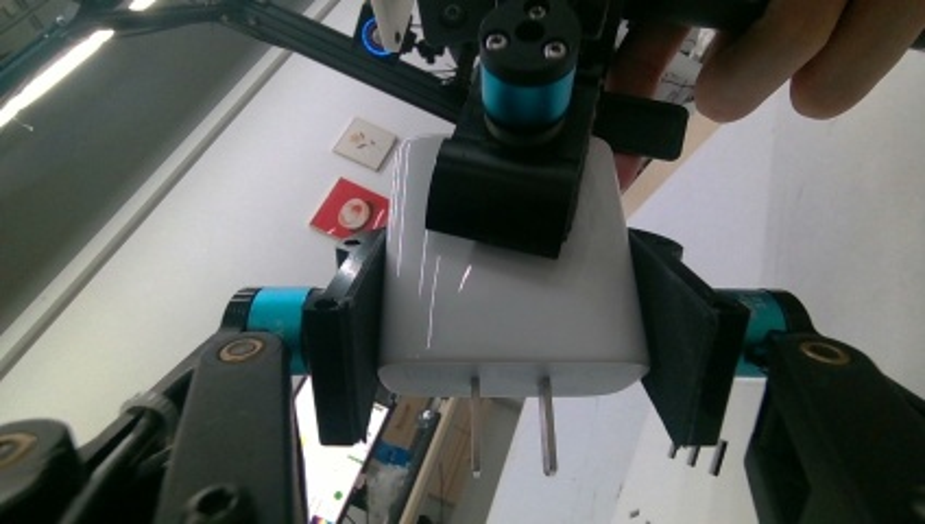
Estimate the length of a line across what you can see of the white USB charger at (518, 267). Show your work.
Actual span ≈ 4.4 cm
Opposite edges: (388, 264), (632, 271)
Span in the image = √((632 - 388)² + (271 - 264)²) = 244 px
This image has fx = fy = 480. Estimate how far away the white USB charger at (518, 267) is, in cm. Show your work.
Depth = focal length · actual span / span in the image = 480 · 4.4 / 244 = 8.7 cm
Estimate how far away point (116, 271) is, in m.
3.05
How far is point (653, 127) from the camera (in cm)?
14.4
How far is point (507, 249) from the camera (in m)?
0.09
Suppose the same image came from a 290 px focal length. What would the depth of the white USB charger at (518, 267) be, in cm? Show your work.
Depth = focal length · actual span / span in the image = 290 · 4.4 / 244 = 5.2 cm
